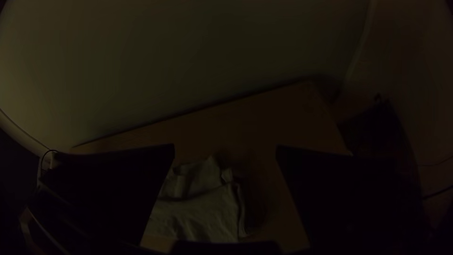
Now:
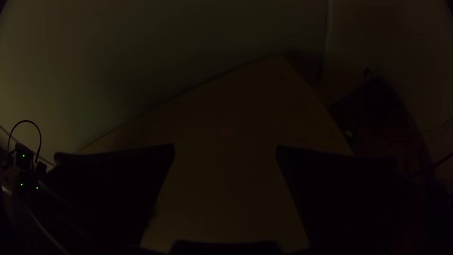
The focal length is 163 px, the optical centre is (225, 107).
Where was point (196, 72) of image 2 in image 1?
[225, 86]
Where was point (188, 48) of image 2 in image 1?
[223, 63]
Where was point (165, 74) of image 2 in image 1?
[192, 85]
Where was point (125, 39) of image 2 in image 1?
[154, 43]
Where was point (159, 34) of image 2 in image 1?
[195, 44]
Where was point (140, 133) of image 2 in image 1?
[158, 142]
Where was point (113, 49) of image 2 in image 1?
[137, 52]
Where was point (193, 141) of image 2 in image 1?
[218, 162]
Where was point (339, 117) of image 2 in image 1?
[343, 135]
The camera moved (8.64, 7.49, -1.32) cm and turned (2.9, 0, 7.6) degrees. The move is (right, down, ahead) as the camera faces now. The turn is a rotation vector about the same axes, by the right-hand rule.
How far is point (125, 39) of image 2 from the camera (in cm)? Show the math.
Same point in image 1: (154, 43)
Lens distortion: too large to triangulate
Depth by eye ≈ 34.0 cm
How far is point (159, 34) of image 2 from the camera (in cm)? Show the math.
Same point in image 1: (195, 44)
Lens distortion: too large to triangulate
Depth by eye ≈ 37.0 cm
